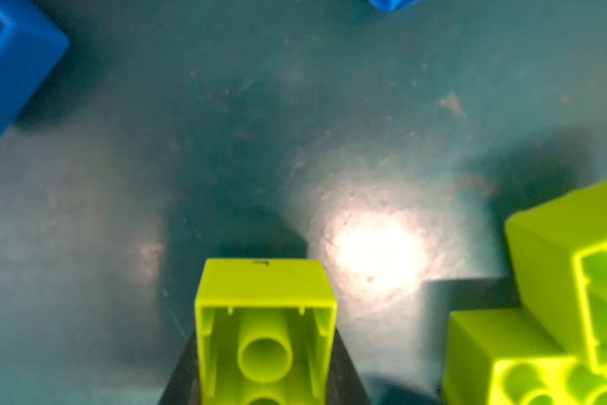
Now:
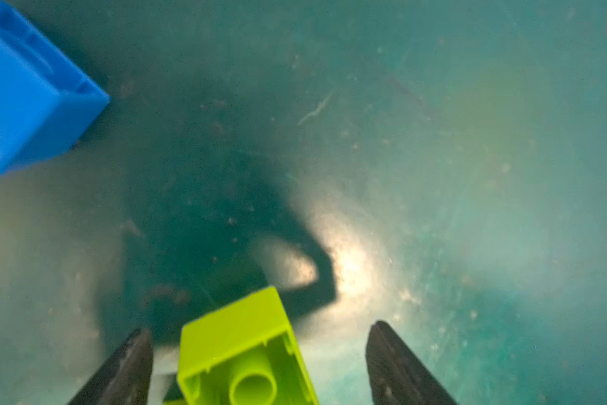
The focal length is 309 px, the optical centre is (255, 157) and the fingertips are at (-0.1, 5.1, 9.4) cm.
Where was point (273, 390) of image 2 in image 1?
out of view
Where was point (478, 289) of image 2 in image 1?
out of view
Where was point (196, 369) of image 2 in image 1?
[595, 248]
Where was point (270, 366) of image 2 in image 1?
out of view
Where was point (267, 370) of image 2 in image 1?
out of view
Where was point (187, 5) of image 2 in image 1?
out of view
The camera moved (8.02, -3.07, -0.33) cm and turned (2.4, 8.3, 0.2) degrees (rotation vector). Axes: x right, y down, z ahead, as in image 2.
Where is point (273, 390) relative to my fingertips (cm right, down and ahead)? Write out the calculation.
Same point in image 1: out of view, so can't triangulate
Estimated depth: about 8.7 cm
Right of the camera: about 0.5 cm
Down from the camera: about 6.1 cm
From the fingertips = (right, down, depth) - fingertips = (0.5, 6.1, 8.7) - (-0.1, 5.1, 9.4) = (0.6, 1.0, -0.7) cm
Would closing now pinch that exact spot? yes
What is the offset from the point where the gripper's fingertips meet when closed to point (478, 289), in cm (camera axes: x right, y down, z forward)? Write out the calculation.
Same point in image 1: out of view, so can't triangulate
Estimated depth: about 12.1 cm
Right of the camera: about 8.8 cm
Down from the camera: about 4.8 cm
From the fingertips = (right, down, depth) - fingertips = (8.8, 4.8, 12.1) - (-0.1, 5.1, 9.4) = (8.9, -0.3, 2.7) cm
Would closing now pinch that exact spot? no
